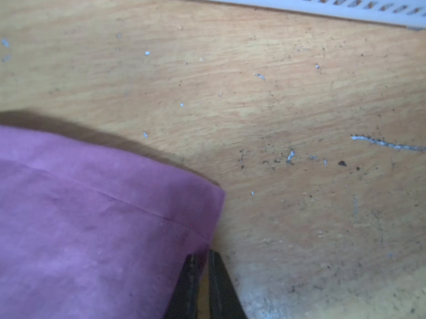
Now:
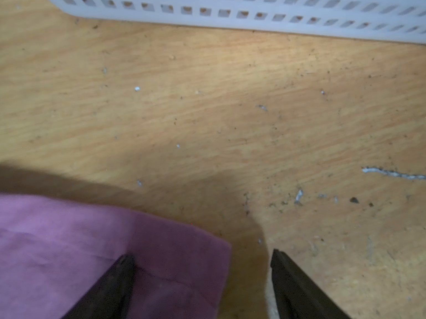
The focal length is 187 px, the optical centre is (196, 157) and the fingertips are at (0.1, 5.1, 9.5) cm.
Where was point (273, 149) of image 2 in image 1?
[269, 113]
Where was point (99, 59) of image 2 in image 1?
[114, 26]
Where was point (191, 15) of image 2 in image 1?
out of view
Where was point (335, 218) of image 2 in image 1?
[324, 178]
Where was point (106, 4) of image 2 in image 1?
out of view
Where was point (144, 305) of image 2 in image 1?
[143, 240]
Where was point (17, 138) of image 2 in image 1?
[38, 89]
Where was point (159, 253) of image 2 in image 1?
[160, 195]
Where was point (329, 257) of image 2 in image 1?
[316, 212]
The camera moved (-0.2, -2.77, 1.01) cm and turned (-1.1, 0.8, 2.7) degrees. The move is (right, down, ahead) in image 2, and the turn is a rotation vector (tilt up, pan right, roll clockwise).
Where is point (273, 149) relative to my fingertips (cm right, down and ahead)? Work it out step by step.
Match in image 1: (269, 113)
Lens distortion: small
Without the rotation = (269, 113) rotated by (1.1, -0.8, -2.7) degrees = (264, 106)
Shift in y = 106 - 149 = -43 px
Pixels from centre = 106 - 157 = -51 px
Depth = (focal length * move down - pixels from centre * move ahead) / shift = (187 * (-2.77) - (-51) * 1.01) / (-43) = (-517.99 - (-51.51)) / (-43) = -466.48 / (-43) = 10.8 cm
Right of the camera = (x - centre x) * depth / focal length = (273 - 196) * 10.8 / 187 = 4.4 cm
Down from the camera = (y - centre y) * depth / focal length = (149 - 157) * 10.8 / 187 = -0.5 cm
From the fingertips = (right, down, depth) - fingertips = (4.4, -0.5, 10.8) - (0.1, 5.1, 9.5) = (4.3, -5.6, 1.3) cm
Would the fingertips close on that exact spot? no
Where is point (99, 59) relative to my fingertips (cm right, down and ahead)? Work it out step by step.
Match in image 1: (114, 26)
Lens distortion: small
Without the rotation = (114, 26) rotated by (1.1, -0.8, -2.7) degrees = (103, 24)
Shift in y = 24 - 59 = -35 px
Pixels from centre = 24 - 157 = -133 px
Depth = (focal length * move down - pixels from centre * move ahead) / shift = (187 * (-2.77) - (-133) * 1.01) / (-35) = (-517.99 - (-134.33)) / (-35) = -383.66 / (-35) = 11.0 cm
Right of the camera ~ -5.8 cm
Down from the camera ~ -5.4 cm
From the fingertips = (right, down, depth) - fingertips = (-5.8, -5.4, 11.0) - (0.1, 5.1, 9.5) = (-5.9, -10.5, 1.5) cm
Would the fingertips close on that exact spot? no
